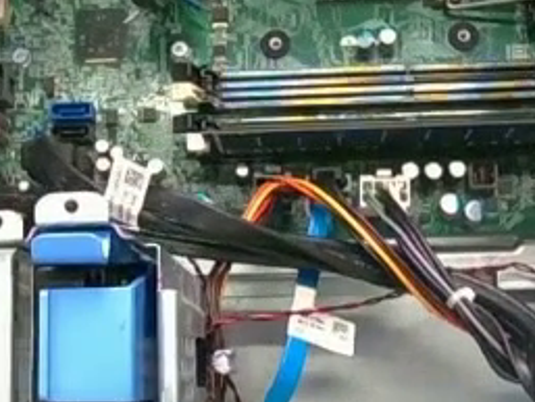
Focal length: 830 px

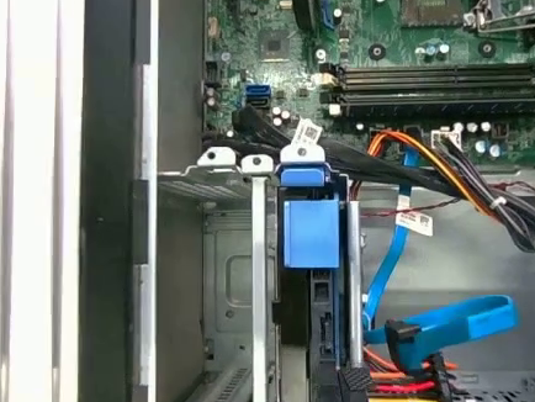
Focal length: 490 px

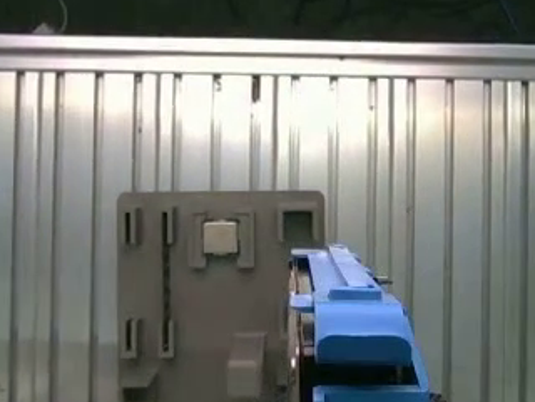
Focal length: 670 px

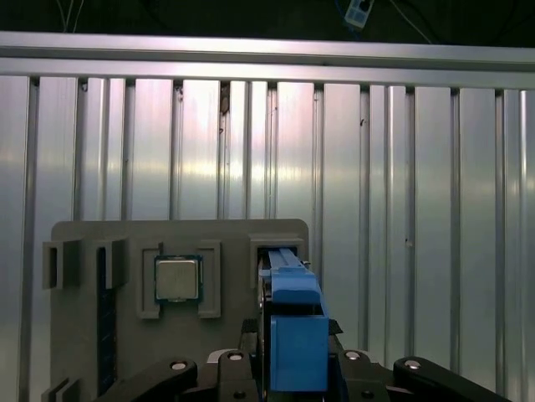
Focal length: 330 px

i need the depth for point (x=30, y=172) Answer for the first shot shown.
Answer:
12.4 inches
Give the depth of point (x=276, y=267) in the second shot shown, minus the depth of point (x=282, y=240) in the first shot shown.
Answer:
-2.7 inches
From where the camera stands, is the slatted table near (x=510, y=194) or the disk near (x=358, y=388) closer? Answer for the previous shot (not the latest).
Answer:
the disk
